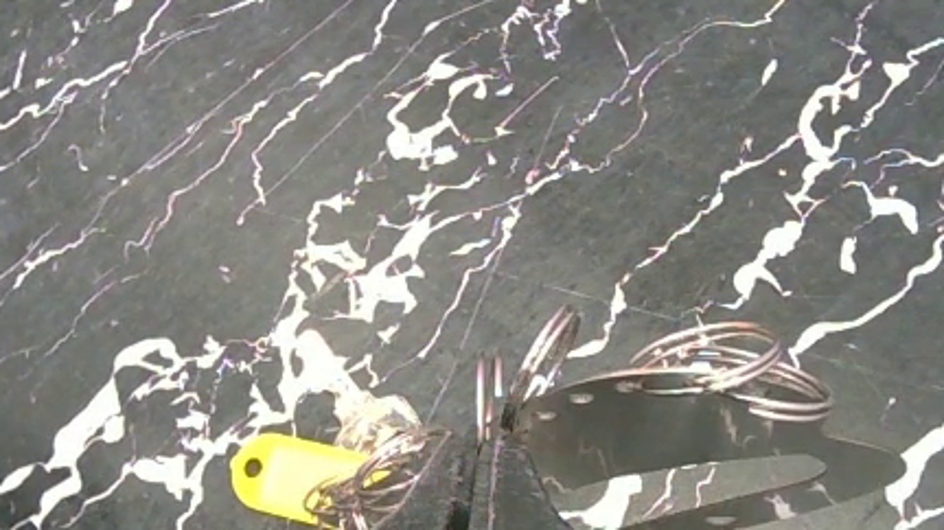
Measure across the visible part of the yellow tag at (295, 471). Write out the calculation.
Real size ≈ 2.2 cm
Endpoints: (284, 518), (303, 442)
Size in the image = √((303 - 284)² + (518 - 442)²) = 78 px
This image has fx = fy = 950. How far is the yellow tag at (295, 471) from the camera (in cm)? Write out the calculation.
Depth = focal length × real size / size in the image = 950 × 2.2 / 78 = 26.8 cm
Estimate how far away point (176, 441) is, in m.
0.28
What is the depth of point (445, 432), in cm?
26.5
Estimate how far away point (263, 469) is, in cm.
27.3
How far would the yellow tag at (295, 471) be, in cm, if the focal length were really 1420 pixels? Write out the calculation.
Depth = focal length × real size / size in the image = 1420 × 2.2 / 78 = 40.1 cm
